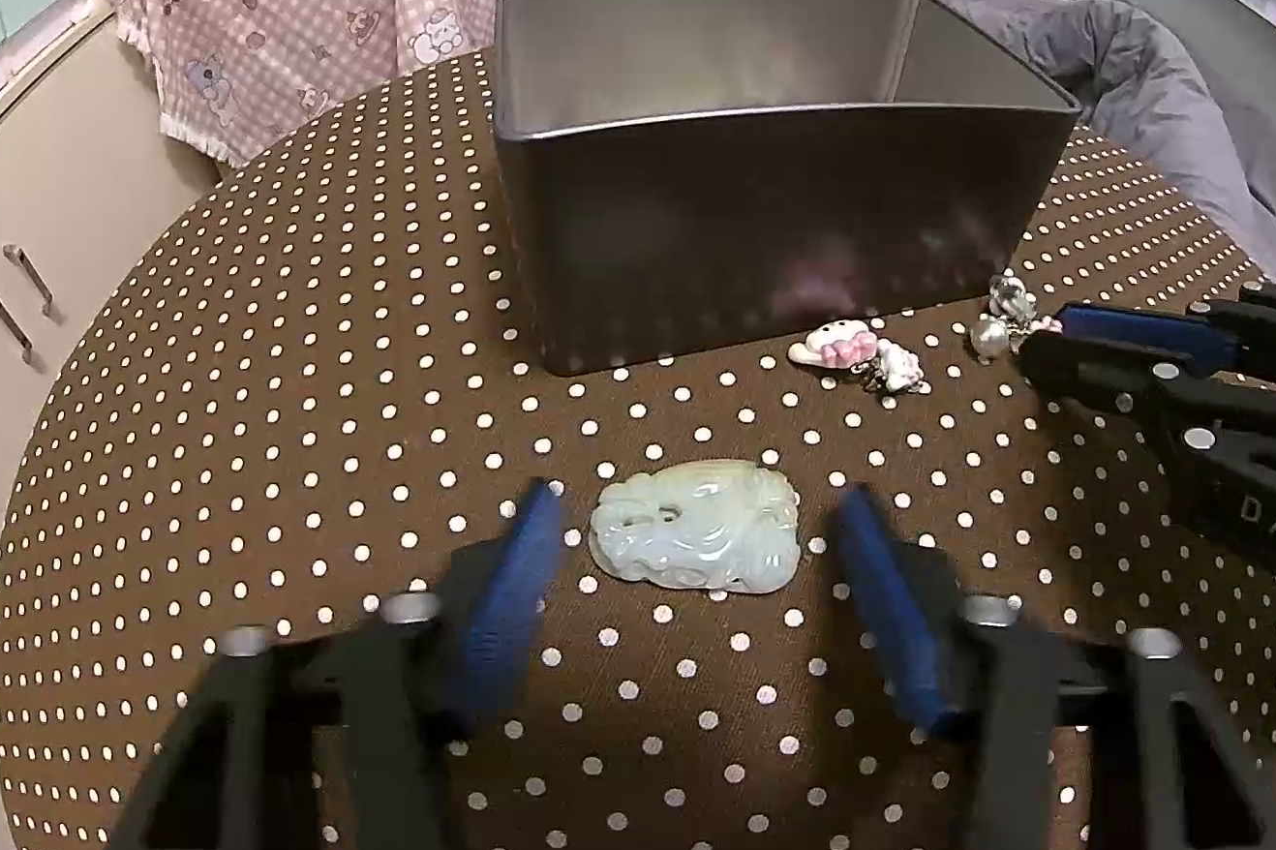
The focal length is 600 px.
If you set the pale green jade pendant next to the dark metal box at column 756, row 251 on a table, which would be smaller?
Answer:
pale green jade pendant
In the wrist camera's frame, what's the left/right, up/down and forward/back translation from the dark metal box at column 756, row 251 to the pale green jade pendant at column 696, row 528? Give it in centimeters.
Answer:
1.3 to the left, then 5.7 down, then 1.3 back
